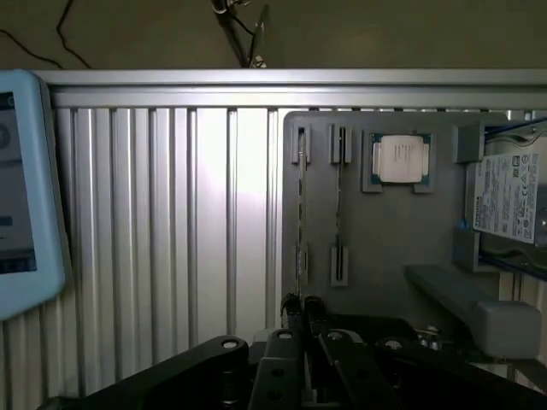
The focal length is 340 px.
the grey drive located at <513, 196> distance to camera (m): 0.234
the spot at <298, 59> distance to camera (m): 1.168
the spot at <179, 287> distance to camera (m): 0.336
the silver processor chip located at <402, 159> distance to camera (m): 0.295
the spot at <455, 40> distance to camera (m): 1.149
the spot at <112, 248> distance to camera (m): 0.337
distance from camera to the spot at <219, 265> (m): 0.333
